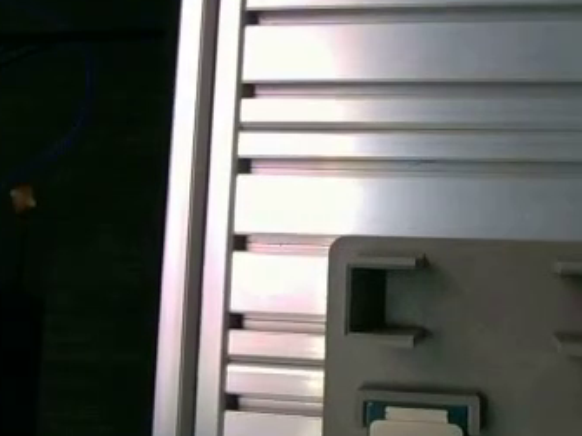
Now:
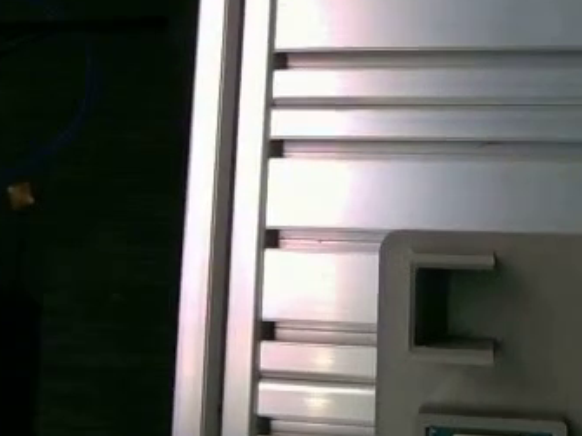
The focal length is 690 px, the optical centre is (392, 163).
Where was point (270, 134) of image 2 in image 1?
[238, 153]
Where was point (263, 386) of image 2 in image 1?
[231, 368]
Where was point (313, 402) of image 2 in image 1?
[274, 381]
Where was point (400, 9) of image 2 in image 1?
[349, 46]
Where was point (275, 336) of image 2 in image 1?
[242, 325]
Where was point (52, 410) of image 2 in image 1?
[53, 404]
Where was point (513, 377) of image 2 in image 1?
[439, 360]
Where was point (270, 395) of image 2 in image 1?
[237, 375]
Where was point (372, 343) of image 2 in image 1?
[322, 331]
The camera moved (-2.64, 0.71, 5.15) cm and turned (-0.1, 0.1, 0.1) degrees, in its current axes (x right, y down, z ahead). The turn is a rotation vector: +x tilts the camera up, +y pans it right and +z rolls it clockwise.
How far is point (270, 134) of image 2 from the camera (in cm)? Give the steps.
Match in image 1: (238, 153)
Lens distortion: small
Without the rotation = (238, 153) rotated by (0.1, -0.1, -0.1) degrees = (237, 152)
Parallax in x = 237 - 270 = -33 px
Pixels from centre = 237 - 392 = -155 px
Depth = (focal length * move right - pixels from centre * move ahead) / parallax = (690 * (-2.64) - (-155) * 5.15) / (-33) = (-1821.6 - (-798.25)) / (-33) = -1023.35 / (-33) = 31.0 cm
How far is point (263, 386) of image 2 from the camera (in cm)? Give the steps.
Match in image 1: (231, 368)
Lens distortion: small
Without the rotation = (231, 368) rotated by (0.1, -0.1, -0.1) degrees = (230, 367)
Parallax in x = 230 - 263 = -33 px
Pixels from centre = 230 - 392 = -162 px
Depth = (focal length * move right - pixels from centre * move ahead) / parallax = (690 * (-2.64) - (-162) * 5.15) / (-33) = (-1821.6 - (-834.3)) / (-33) = -987.3 / (-33) = 29.9 cm
